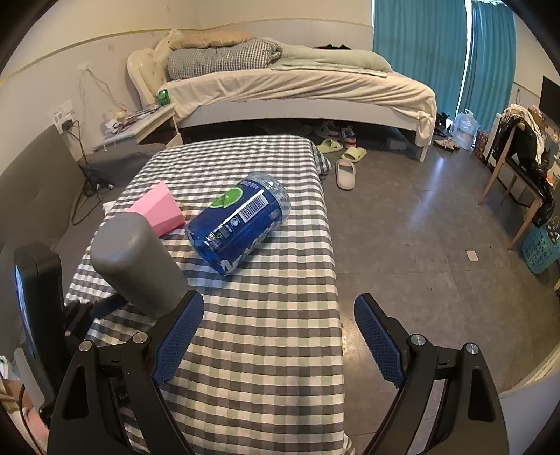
Find the blue can-like container and give the pixel. Answer "missing" if you can't see it.
(x=242, y=224)
Locate the pink block with one point. Answer "missing" if you can't see it.
(x=159, y=210)
What's the camera depth reading for point (x=310, y=102)? No need to be exact. Don't use digits.
One hundred sixteen centimetres
Does this frame include the bed? Return a boolean.
True
Camera-to-grey floor located at (x=420, y=228) range? No need to be exact. Don't use digits. Answer "missing" if you can't see it.
Ninety-four centimetres
